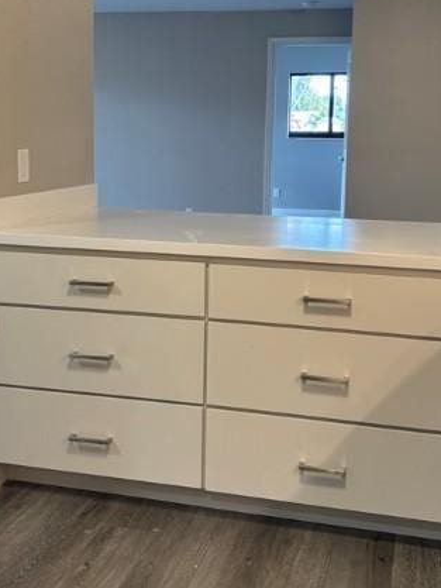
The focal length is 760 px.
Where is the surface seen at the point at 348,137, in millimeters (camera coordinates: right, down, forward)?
(943, -1152, 5512)

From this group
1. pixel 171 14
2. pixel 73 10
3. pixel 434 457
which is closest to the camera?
pixel 434 457

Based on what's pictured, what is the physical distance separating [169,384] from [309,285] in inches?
21.3

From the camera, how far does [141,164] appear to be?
764 cm

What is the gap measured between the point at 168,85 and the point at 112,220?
16.0 feet

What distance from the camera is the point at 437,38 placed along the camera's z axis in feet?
17.0

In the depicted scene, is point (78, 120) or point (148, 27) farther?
point (148, 27)

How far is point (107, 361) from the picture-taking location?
7.93ft

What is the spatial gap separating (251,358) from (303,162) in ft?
27.9

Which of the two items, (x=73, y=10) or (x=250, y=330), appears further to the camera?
(x=73, y=10)

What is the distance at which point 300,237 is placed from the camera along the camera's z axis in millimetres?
2447

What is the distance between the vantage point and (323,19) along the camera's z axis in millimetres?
6841

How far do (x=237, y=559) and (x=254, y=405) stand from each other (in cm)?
43

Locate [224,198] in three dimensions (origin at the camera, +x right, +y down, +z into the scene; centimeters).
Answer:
(4, -95, 748)

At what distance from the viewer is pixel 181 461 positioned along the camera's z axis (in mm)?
2419

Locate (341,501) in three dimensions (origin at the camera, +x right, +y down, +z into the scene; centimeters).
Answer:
(36, 61, 231)

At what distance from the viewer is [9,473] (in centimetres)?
266

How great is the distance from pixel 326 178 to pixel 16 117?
27.2 ft

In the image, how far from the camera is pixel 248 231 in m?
2.54

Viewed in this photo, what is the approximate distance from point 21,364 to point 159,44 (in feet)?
18.2

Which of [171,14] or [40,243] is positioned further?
[171,14]

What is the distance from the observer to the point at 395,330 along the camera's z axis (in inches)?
85.0

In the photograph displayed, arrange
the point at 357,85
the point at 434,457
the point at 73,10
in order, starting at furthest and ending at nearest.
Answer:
the point at 357,85 > the point at 73,10 > the point at 434,457
